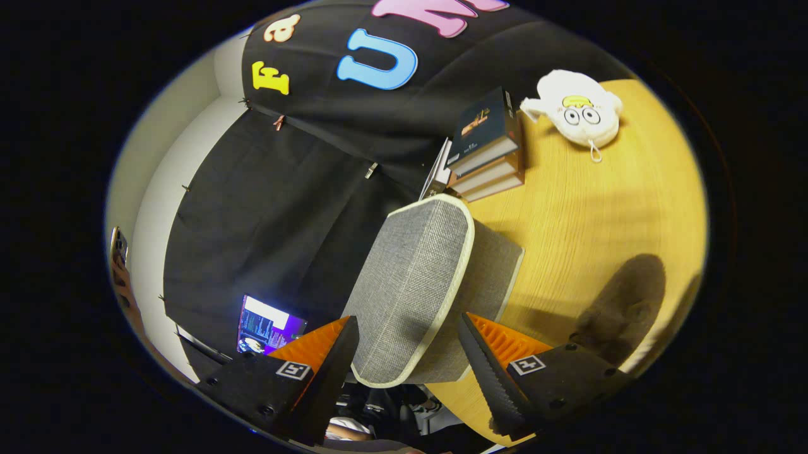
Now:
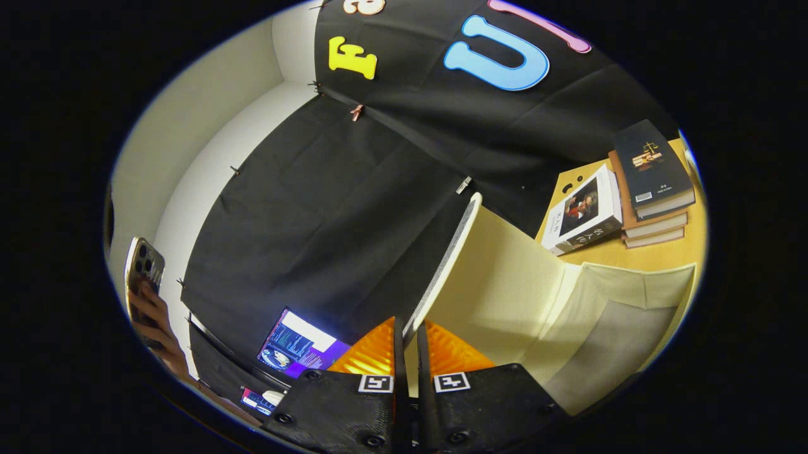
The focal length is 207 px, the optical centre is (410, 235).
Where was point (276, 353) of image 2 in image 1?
[249, 340]
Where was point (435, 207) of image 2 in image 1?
[348, 193]
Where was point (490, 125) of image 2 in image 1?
[381, 119]
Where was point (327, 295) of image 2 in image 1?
[276, 279]
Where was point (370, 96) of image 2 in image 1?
[288, 107]
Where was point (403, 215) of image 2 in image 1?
[323, 203]
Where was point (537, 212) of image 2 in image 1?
hidden
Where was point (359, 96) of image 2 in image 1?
[280, 108]
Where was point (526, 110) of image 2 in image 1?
[406, 101]
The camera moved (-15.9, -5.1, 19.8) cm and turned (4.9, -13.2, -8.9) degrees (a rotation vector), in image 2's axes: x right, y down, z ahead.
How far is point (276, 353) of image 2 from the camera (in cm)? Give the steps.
Same point in image 1: (249, 340)
Lens distortion: too large to triangulate
Depth by eye ≈ 64.7 cm
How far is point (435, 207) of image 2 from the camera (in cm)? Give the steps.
Same point in image 1: (348, 193)
Lens distortion: too large to triangulate
Depth by eye ≈ 92.7 cm
